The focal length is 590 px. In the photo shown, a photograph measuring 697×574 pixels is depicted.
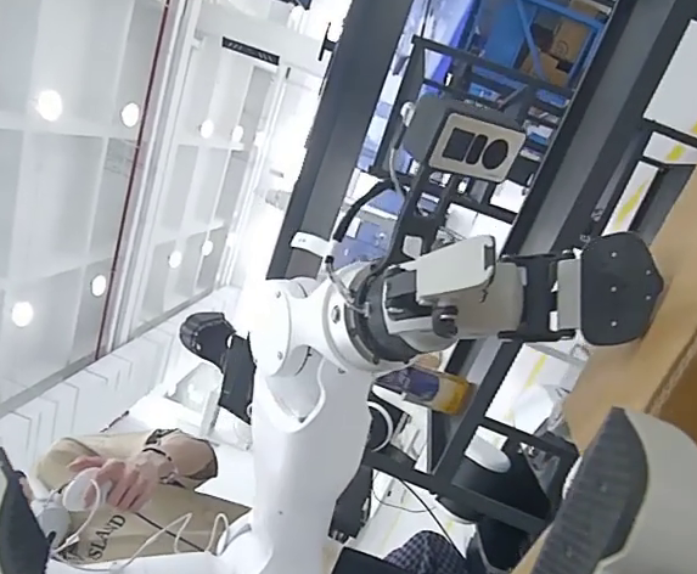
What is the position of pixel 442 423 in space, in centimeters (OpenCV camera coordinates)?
(15.9, 24.2, 99.2)

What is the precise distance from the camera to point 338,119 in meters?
0.781

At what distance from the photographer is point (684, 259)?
1.030 feet

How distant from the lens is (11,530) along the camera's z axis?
90 millimetres

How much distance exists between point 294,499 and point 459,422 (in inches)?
15.70

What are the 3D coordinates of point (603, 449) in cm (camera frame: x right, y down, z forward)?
(4.1, 2.7, 9.3)

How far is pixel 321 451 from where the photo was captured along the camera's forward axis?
0.473 metres

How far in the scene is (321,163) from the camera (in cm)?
77.4

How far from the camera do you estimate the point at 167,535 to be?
0.925m

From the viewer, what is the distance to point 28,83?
15.625 ft

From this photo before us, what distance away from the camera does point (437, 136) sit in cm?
34.7

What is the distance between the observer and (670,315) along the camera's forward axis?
11.73 inches

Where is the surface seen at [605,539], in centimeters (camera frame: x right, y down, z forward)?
(3.6, 3.6, 7.9)
